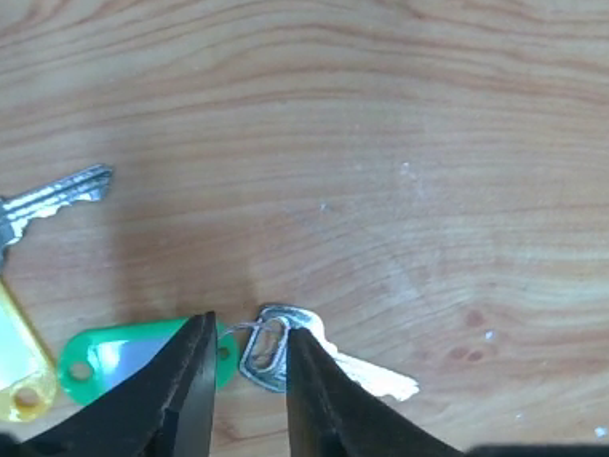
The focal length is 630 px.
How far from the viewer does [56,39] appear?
15.2cm

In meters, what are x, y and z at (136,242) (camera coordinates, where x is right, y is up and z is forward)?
(-0.045, -0.004, 0.163)

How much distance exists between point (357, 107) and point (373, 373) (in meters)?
0.075

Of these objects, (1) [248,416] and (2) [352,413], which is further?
(1) [248,416]

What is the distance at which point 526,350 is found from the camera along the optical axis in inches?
7.46

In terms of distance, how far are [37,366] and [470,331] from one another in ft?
0.402

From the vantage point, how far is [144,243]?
6.43 inches

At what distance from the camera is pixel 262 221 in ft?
0.553

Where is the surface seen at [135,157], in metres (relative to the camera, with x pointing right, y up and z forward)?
(-0.044, 0.018, 0.160)

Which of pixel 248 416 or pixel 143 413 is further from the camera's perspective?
pixel 248 416

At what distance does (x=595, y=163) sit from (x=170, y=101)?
0.120 m

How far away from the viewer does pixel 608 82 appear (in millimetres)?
182

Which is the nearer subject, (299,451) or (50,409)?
(299,451)

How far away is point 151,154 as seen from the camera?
6.32 inches

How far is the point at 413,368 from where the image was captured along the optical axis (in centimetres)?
18.3

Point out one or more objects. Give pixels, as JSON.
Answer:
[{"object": "key", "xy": [360, 374]}]

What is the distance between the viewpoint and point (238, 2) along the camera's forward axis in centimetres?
15.9

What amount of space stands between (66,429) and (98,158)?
9.3 cm
